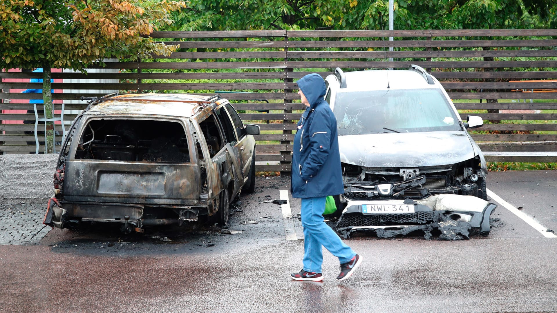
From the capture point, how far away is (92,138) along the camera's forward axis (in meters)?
13.4

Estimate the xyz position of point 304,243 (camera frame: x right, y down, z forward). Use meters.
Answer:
(0.24, 0.81, 10.08)

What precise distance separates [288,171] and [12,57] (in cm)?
646

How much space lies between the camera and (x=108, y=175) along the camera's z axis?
1216 centimetres

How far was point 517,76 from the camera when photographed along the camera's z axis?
21.0 metres

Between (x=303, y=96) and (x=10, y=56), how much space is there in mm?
8747

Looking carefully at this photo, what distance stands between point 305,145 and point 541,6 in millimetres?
20794

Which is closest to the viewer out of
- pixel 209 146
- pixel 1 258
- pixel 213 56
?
pixel 1 258

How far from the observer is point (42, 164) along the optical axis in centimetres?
1667

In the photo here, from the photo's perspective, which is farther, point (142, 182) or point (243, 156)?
point (243, 156)

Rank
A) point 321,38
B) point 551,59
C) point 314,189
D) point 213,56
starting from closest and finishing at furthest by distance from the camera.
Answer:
1. point 314,189
2. point 213,56
3. point 321,38
4. point 551,59

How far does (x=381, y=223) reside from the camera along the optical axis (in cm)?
1306

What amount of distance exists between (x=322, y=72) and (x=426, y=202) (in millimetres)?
8540

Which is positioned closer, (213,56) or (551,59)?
(213,56)

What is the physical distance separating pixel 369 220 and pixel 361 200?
10.6 inches

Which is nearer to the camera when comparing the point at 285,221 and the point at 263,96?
the point at 285,221

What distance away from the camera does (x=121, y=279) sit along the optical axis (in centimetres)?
1035

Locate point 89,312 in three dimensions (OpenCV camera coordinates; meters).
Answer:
(-1.53, 1.27, 8.77)

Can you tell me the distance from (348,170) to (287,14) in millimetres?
20734

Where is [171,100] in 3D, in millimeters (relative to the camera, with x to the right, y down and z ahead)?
(-1362, -713, 13750)

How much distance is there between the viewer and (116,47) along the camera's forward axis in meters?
18.7

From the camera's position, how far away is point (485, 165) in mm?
13789

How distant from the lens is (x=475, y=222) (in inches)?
499
